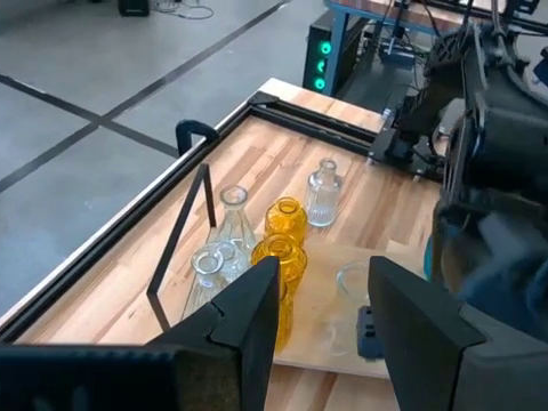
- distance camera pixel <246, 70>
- Approximately 281 cm.
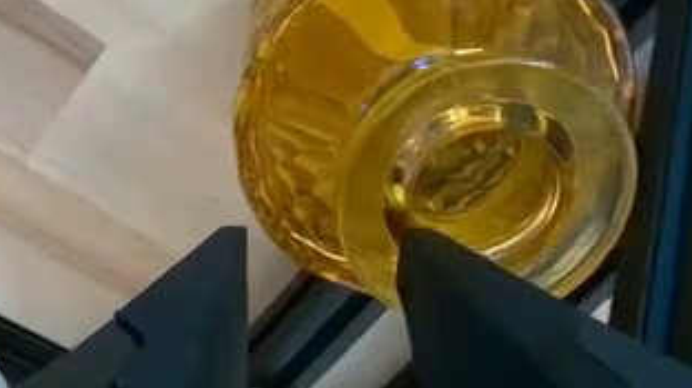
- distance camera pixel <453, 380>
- Approximately 9 cm.
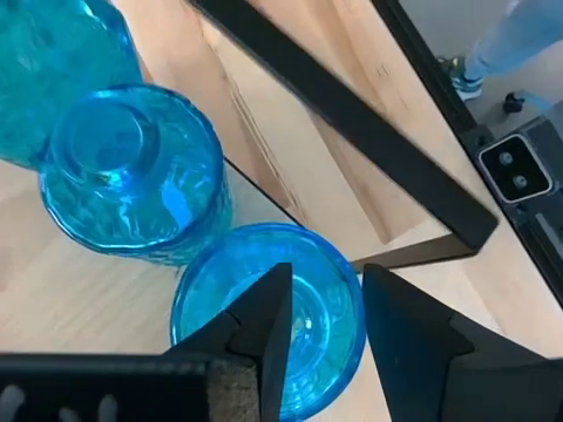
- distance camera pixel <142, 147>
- Approximately 12 cm.
